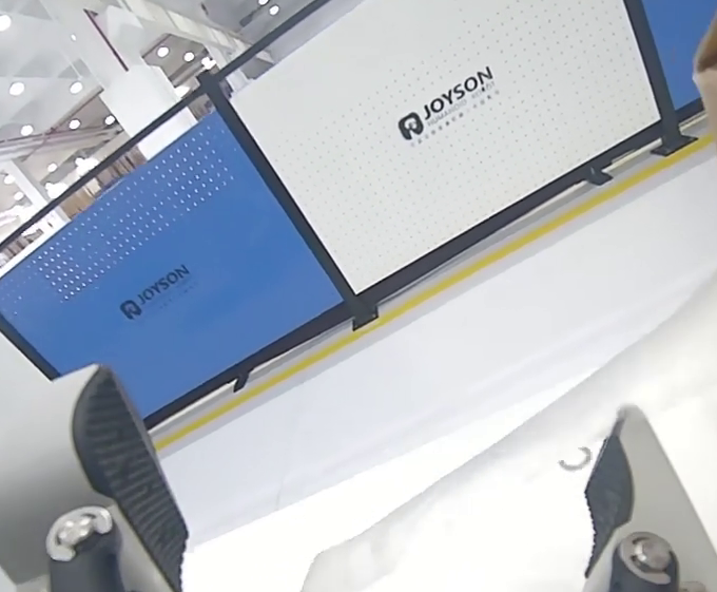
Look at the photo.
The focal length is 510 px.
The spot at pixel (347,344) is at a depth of 2.251 m.
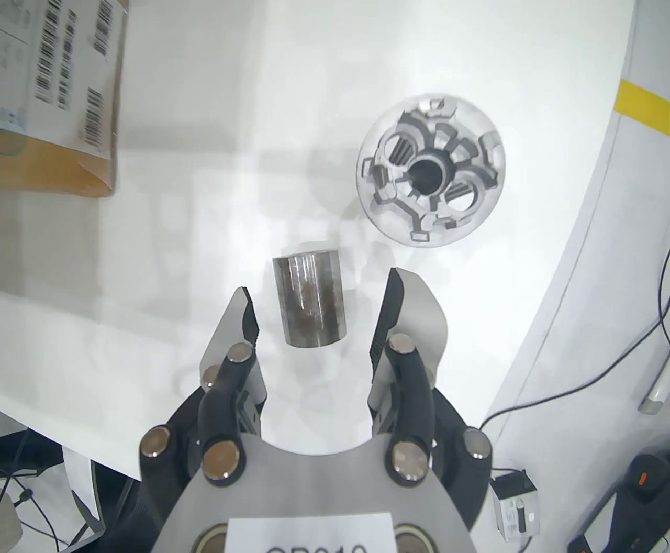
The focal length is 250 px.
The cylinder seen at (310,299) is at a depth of 0.100 m.
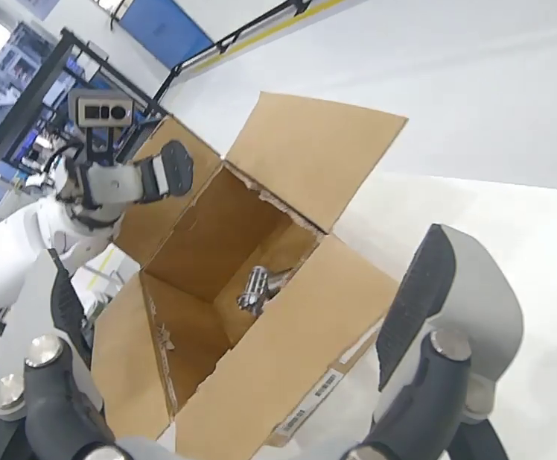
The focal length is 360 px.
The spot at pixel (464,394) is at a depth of 0.074 m.
